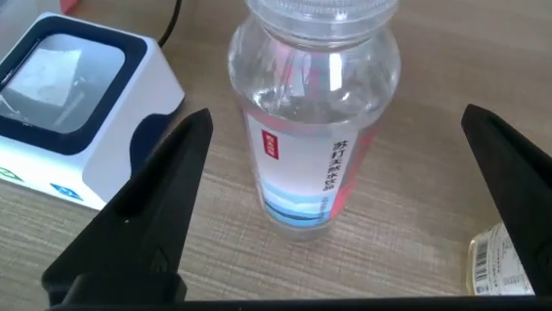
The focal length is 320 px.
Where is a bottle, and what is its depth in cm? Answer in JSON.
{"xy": [317, 155], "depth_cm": 10.1}
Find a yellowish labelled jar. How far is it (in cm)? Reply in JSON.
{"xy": [499, 254], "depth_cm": 18.1}
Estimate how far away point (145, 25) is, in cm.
31.8
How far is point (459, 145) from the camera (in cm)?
26.7
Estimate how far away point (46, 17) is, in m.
0.222
